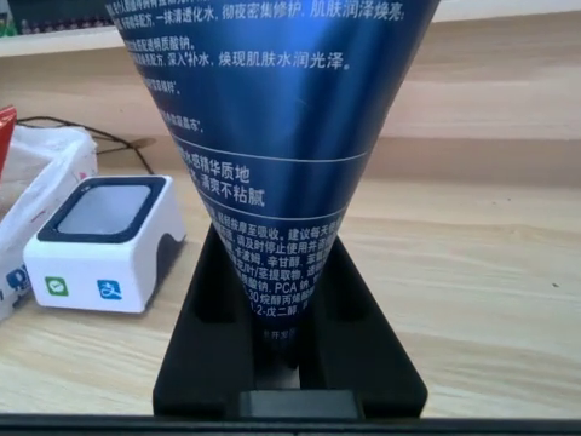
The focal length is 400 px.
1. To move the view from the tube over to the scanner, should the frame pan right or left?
left
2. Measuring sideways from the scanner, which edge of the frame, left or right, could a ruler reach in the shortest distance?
left
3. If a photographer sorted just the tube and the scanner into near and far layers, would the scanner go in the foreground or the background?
the background
